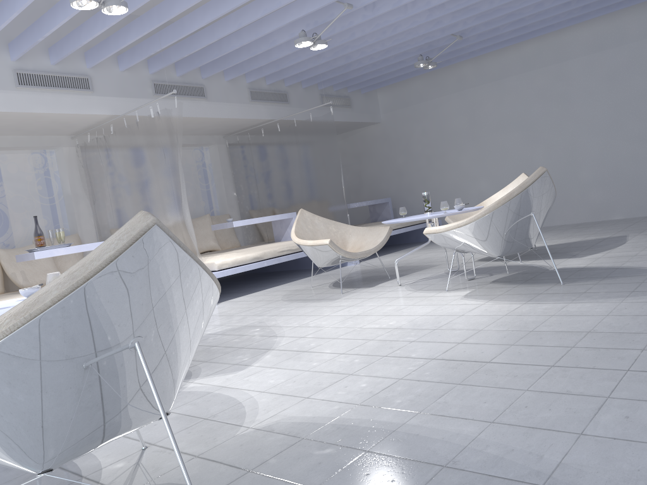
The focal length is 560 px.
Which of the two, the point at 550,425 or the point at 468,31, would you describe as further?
the point at 468,31

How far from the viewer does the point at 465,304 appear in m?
3.41

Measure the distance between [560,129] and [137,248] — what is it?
292 inches

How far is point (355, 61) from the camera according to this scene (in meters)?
7.23

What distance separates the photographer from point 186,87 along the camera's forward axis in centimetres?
635

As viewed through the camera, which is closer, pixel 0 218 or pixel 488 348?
pixel 488 348

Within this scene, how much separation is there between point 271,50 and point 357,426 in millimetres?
5280

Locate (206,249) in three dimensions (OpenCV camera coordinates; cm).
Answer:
(-153, 9, 735)

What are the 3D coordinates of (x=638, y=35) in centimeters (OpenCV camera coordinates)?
(380, -250, 676)

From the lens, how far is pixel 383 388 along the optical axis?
211 centimetres

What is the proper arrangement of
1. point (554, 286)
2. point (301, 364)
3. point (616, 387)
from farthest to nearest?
point (554, 286) → point (301, 364) → point (616, 387)

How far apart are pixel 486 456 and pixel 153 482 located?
37.1 inches

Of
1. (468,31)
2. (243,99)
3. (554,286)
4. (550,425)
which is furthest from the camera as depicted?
(243,99)

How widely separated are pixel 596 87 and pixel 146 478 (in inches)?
287

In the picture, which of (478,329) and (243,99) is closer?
(478,329)

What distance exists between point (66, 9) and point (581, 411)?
172 inches

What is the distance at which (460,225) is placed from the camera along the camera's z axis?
3.61m

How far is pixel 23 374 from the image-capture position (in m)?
1.12

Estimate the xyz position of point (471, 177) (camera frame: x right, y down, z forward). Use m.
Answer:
(2.21, -0.98, 8.41)

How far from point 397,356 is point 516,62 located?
6451 mm

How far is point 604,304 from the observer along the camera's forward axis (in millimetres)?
2866

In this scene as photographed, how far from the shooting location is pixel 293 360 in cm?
273

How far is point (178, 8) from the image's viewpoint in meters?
4.47
